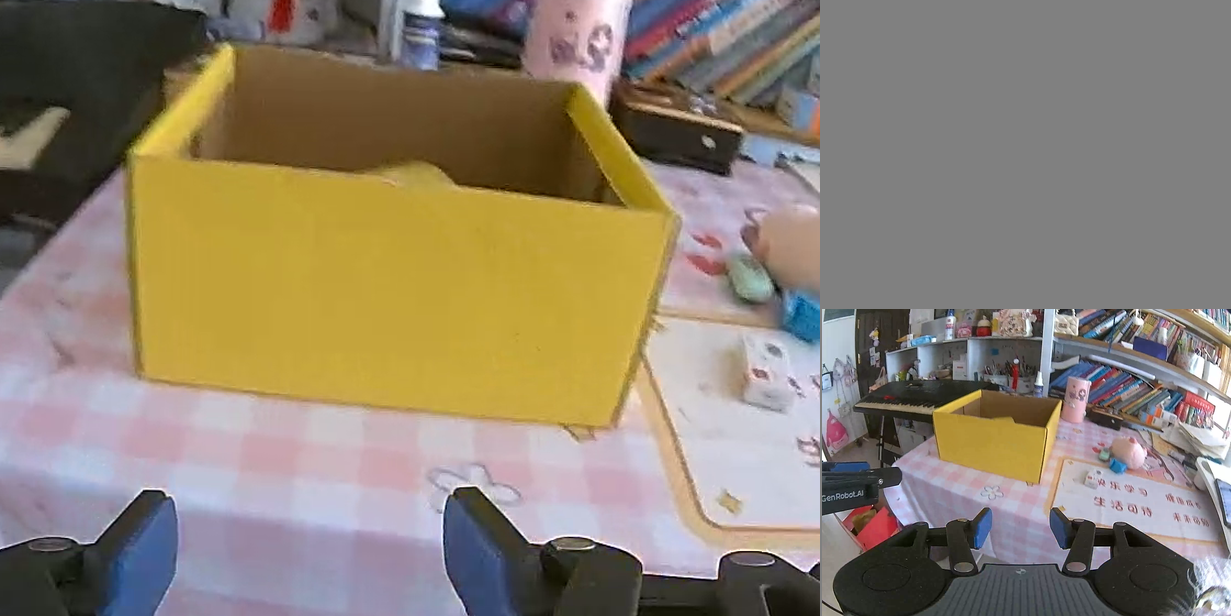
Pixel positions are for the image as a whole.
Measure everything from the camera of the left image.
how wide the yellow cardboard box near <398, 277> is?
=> 23.6 cm
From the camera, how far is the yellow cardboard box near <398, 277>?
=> 34.9 cm
